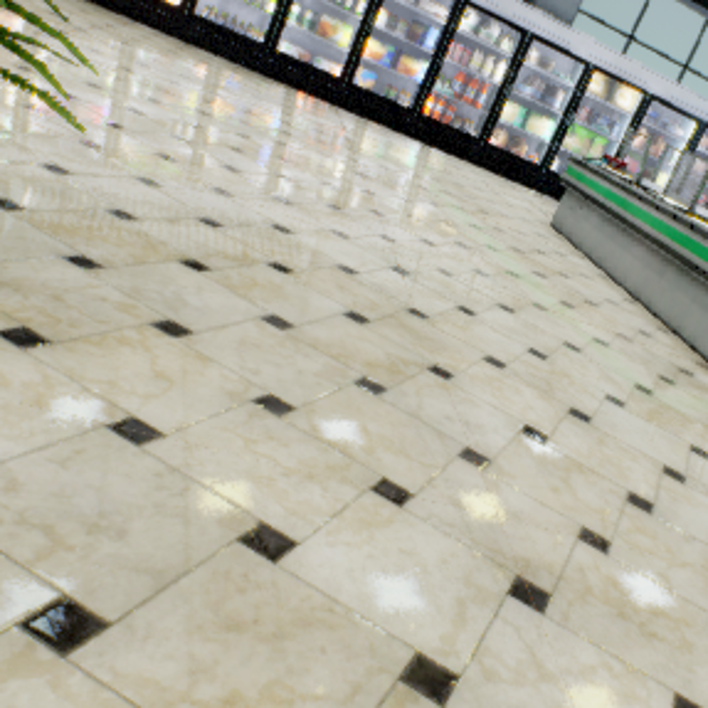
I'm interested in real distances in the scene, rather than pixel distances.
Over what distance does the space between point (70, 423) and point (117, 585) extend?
52 cm

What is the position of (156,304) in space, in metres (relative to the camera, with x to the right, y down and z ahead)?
(-0.58, -0.16, 2.66)

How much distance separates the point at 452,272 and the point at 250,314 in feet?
6.45

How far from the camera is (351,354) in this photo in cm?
286

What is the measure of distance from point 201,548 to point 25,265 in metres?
1.30

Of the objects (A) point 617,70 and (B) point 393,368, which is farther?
(A) point 617,70

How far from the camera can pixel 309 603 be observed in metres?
1.62

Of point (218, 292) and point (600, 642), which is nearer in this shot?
point (600, 642)

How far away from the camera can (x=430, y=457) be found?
7.68 ft

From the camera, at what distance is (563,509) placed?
233 centimetres

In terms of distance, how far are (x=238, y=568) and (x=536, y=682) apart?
636 millimetres

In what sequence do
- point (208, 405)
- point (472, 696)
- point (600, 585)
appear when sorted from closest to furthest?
point (472, 696) < point (600, 585) < point (208, 405)

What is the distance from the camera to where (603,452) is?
2850 mm

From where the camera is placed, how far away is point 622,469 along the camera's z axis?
2764 mm

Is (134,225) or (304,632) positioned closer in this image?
(304,632)

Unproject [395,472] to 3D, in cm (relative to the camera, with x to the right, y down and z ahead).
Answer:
(13, 32, 219)

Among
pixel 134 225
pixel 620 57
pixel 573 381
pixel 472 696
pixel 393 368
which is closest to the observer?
pixel 472 696

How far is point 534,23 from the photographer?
10.3 meters

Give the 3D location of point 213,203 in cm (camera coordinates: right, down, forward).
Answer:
(-63, -73, 399)

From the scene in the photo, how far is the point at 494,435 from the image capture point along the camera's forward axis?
2648 mm

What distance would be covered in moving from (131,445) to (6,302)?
2.25 feet

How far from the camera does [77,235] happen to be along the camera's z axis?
117 inches

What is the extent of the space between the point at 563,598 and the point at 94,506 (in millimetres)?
1059
